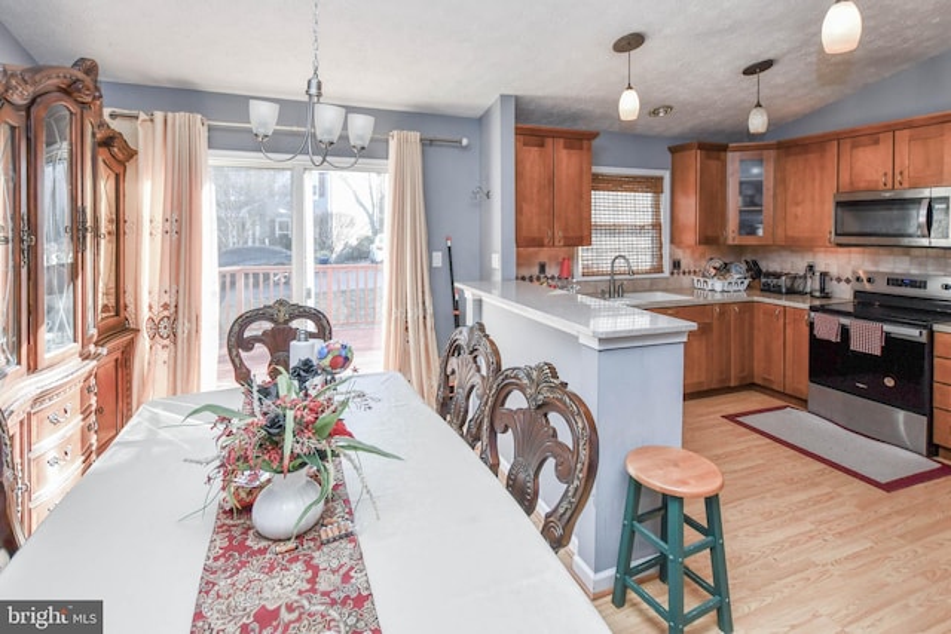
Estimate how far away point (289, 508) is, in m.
1.118
